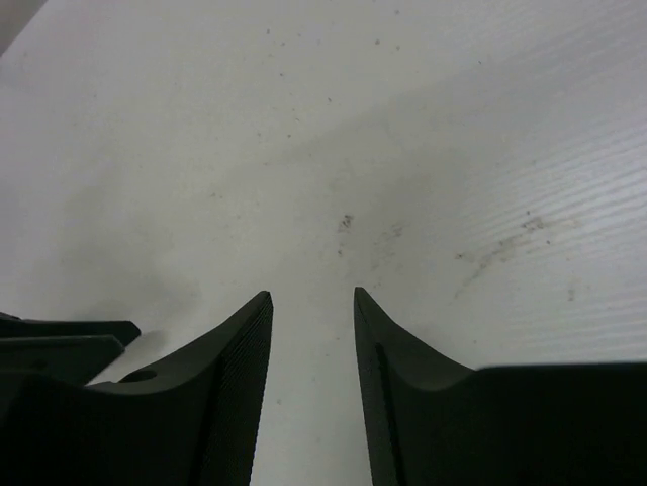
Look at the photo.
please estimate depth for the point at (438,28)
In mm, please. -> 214 millimeters
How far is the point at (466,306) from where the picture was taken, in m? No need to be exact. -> 0.19 meters
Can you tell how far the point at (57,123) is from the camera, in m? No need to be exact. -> 0.45 meters
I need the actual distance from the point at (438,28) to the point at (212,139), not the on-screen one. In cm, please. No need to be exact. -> 17 centimeters
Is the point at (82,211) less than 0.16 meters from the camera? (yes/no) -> no
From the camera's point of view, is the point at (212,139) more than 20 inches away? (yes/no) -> no
